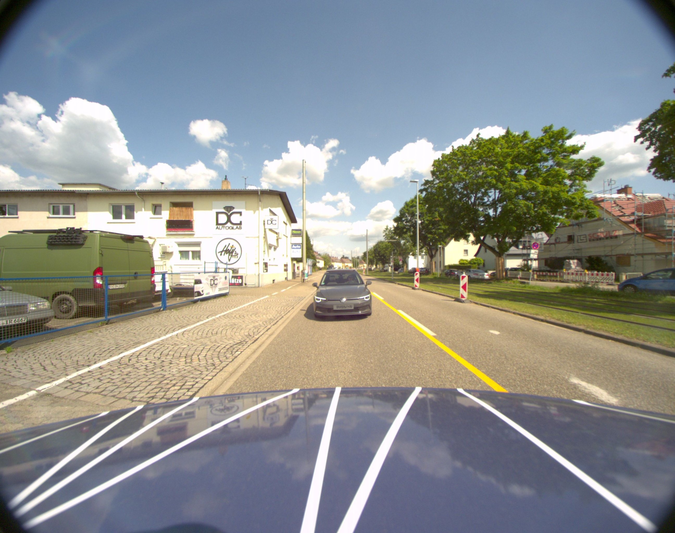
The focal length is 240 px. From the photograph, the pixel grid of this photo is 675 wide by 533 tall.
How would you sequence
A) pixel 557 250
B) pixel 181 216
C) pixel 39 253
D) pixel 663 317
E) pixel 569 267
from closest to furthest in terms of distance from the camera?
pixel 39 253, pixel 663 317, pixel 181 216, pixel 569 267, pixel 557 250

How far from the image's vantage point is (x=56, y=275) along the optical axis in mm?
6597

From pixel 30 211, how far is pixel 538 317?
105ft

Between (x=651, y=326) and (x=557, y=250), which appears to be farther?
(x=557, y=250)

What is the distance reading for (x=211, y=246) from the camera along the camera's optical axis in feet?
58.7

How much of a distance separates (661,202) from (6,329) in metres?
44.6

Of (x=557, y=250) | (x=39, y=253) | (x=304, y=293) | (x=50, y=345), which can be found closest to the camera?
(x=50, y=345)

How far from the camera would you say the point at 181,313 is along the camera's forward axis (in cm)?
841

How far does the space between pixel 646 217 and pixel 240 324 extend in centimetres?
3738

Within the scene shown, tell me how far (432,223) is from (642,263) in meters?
21.7

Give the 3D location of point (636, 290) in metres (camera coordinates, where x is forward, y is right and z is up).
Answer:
(12.17, 15.30, -1.09)

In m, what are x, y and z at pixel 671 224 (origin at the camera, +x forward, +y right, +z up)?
(22.20, 31.14, 4.21)

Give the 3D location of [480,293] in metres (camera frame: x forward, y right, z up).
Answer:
(14.98, 8.98, -1.53)

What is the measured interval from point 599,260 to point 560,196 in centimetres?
1430

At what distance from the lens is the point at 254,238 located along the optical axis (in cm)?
1788

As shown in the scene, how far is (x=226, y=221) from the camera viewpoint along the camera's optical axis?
17.8 meters

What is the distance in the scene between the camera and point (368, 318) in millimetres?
7365

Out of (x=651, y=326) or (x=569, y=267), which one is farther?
(x=569, y=267)

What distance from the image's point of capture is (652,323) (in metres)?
7.06

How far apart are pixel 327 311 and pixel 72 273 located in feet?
23.5

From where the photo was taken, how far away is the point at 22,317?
4.51 metres

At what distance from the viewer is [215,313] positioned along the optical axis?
854 cm
